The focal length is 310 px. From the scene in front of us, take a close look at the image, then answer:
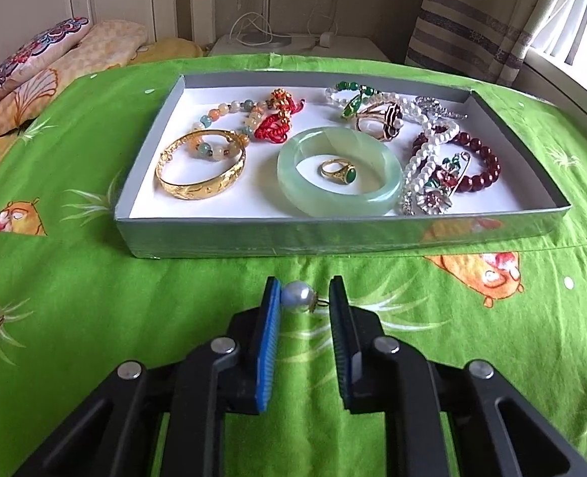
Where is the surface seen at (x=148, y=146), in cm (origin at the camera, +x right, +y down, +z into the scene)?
(-9.0, -5.5, 17.1)

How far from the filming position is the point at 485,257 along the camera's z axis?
167 millimetres

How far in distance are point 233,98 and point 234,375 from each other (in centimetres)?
23.1

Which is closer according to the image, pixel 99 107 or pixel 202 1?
pixel 99 107

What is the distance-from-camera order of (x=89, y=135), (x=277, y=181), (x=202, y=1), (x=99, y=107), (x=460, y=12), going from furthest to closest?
1. (x=202, y=1)
2. (x=460, y=12)
3. (x=99, y=107)
4. (x=89, y=135)
5. (x=277, y=181)

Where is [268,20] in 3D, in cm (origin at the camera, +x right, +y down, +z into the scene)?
(-8.3, -66.2, 77.5)

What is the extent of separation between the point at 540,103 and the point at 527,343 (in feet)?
1.497

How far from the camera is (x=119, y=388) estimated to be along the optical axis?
0.207ft

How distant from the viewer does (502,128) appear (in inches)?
8.74

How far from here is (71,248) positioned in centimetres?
15.3

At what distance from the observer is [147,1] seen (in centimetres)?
68.1

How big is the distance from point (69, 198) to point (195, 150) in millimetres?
102

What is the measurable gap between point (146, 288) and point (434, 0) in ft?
2.837

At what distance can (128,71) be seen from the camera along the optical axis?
31.0 cm

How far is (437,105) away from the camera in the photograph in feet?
0.800

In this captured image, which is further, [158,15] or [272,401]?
[158,15]

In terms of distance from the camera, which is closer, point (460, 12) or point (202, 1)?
point (460, 12)

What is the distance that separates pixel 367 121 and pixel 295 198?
0.366ft

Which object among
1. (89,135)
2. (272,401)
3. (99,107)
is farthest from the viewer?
(99,107)

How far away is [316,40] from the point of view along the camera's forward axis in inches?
30.97

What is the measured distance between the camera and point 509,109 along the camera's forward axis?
0.314m

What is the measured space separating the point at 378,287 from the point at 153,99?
0.264 meters

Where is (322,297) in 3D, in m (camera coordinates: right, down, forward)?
(0.014, 0.029, 0.148)
